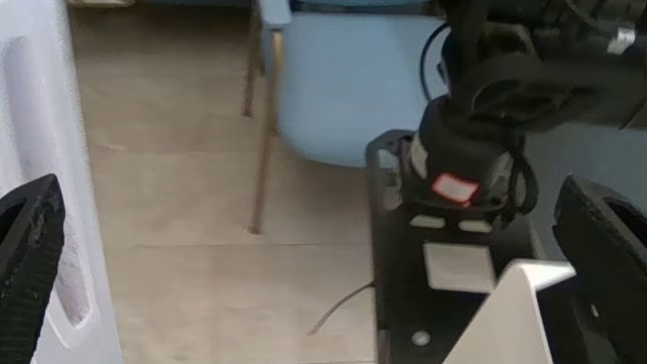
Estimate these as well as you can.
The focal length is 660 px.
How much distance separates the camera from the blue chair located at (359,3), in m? 1.70 metres
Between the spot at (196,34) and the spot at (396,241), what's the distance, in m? 1.69 metres
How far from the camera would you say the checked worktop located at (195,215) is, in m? I don't see the checked worktop anywhere in the frame.
